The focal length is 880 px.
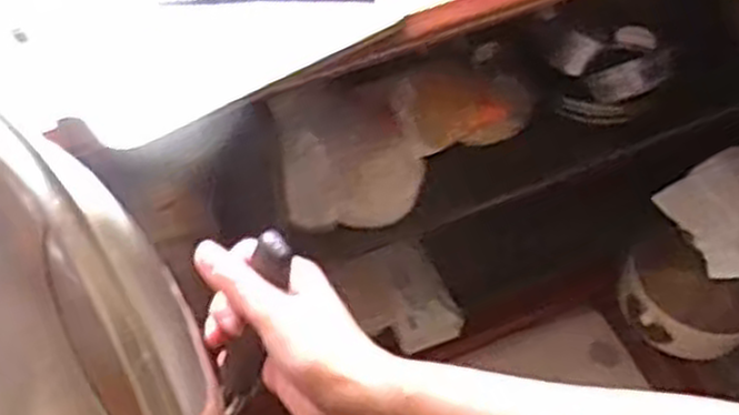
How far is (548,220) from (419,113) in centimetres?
48.6

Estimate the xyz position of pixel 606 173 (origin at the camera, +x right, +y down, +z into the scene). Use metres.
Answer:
(0.426, -0.062, 1.626)

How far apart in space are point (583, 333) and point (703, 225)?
403 millimetres

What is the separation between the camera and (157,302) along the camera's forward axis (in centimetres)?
36.0

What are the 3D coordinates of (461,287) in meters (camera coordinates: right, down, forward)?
(0.170, 0.151, 1.670)

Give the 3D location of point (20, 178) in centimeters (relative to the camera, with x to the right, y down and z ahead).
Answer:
(-35.9, -3.0, 88.9)

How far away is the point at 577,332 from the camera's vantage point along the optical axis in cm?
161.7

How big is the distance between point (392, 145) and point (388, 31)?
0.28 m

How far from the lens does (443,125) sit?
4.187 ft

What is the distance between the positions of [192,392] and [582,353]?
1351mm

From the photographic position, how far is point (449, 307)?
1458 millimetres

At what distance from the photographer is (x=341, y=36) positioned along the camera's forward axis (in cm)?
93.4

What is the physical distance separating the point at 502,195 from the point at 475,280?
165mm

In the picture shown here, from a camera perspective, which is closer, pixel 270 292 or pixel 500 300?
pixel 270 292

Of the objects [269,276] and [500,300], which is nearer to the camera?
[269,276]

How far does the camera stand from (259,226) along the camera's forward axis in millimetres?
1138

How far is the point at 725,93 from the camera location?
57.99 inches

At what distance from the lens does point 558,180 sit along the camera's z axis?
1642 millimetres

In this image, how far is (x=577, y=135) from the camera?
163.0 cm

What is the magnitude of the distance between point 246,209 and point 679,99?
802mm
